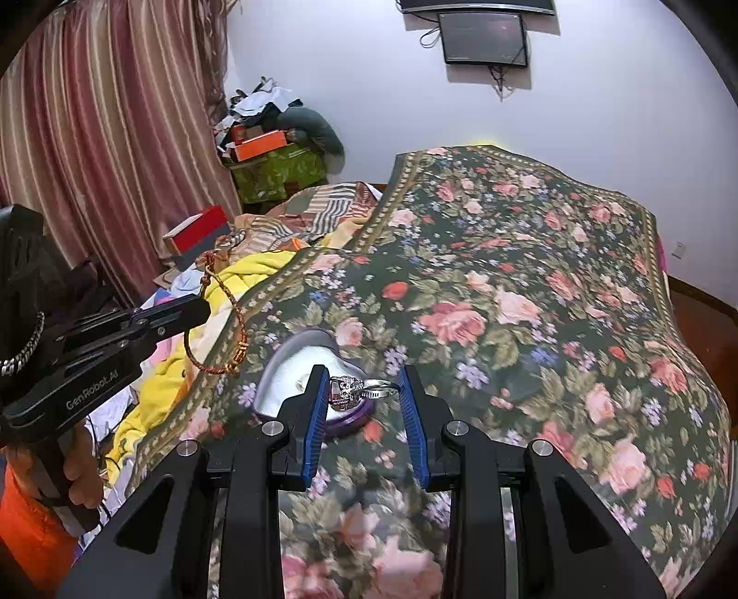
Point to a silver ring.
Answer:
[369,392]

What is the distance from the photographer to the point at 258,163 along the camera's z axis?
137.7 centimetres

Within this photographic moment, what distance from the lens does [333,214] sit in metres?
1.02

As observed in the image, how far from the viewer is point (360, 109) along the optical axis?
4.419 ft

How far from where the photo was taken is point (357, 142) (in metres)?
1.51

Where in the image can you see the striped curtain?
[92,138]

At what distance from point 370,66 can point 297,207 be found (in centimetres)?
93.6

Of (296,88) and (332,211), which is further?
(296,88)

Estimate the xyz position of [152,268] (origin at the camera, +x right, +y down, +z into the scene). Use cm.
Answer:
(-121.9, -21.5, 135.4)

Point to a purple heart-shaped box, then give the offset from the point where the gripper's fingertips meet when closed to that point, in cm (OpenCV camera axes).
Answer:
(300, 368), offset (-5.4, 2.1, 12.1)

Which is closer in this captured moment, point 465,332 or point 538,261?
point 465,332

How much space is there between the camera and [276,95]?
1212 mm

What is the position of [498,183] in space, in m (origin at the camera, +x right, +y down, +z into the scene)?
(0.346, -0.302, 0.603)

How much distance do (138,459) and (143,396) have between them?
0.650ft

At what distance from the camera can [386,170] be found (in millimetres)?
1564

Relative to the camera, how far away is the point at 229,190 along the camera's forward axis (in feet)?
5.22

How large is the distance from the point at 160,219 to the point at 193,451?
5.950ft

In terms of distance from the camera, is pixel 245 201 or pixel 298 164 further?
pixel 245 201

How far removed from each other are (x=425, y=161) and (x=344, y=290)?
471 mm

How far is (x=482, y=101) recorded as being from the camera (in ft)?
3.33
